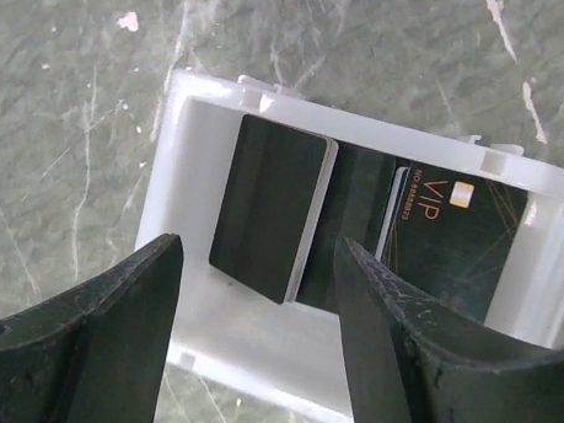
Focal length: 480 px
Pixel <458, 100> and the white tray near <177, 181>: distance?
Just about 14.3 cm.
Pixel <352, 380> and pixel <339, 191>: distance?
Just about 13.6 cm.
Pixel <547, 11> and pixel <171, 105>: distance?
Just about 17.9 cm.
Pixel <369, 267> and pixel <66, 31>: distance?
Just about 25.7 cm.
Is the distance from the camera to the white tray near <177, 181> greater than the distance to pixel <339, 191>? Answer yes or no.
No.
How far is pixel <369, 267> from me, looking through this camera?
About 11.4 cm from the camera.
